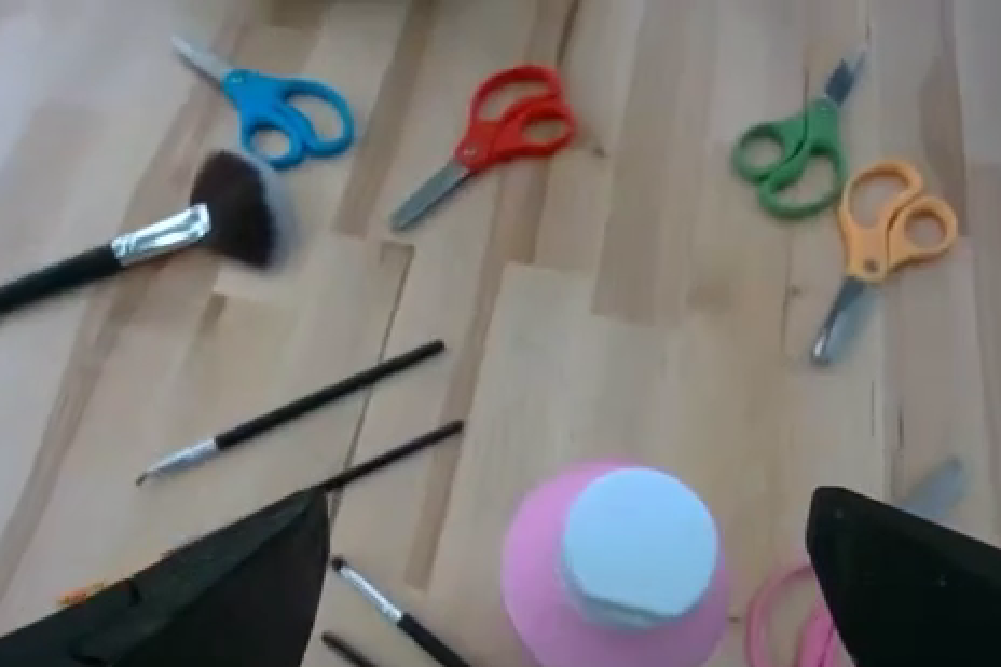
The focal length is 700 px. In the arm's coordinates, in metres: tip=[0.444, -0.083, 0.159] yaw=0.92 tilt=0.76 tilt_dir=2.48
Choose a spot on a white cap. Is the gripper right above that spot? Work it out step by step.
White cap: pixel (639, 538)
Going straight down, the gripper lands at: (563, 535)
Error right in the picture ≈ 0.013 m
Error up in the picture ≈ 0.000 m
Picture right, in the arm's axes = (cos(yaw), sin(yaw)) = (cos(0.92), sin(0.92)) = (0.606, 0.796)
Picture up, in the arm's axes = (-sin(yaw), cos(yaw)) = (-0.796, 0.606)
Move = error right × picture right + error up × picture up = 0.013 × (0.606, 0.796) + 0.000 × (-0.796, 0.606) = (0.008, 0.010) m
Goal = tip + move = (0.444, -0.083) + (0.008, 0.010) = (0.452, -0.073) m
Distance to move = √(0.008² + 0.010²) = 0.013 m
Lined up (within 0.02 m)? 0.013 < 0.02, so yes
